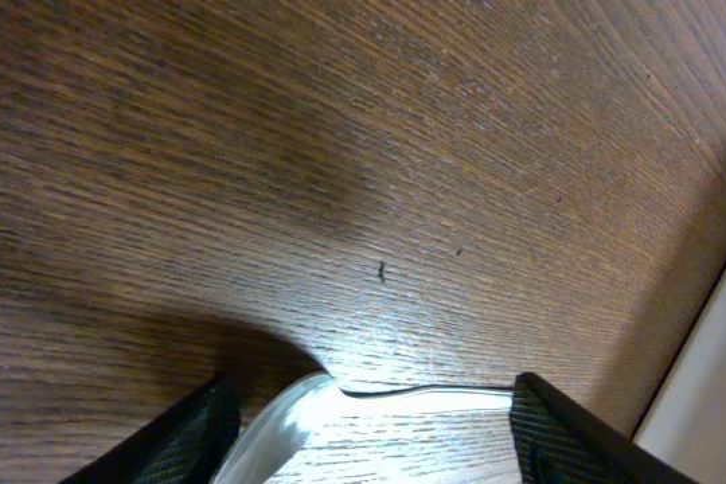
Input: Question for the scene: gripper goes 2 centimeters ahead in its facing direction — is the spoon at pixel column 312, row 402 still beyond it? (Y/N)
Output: N.
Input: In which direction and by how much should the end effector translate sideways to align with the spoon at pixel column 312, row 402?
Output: 1.5 centimeters to the left.
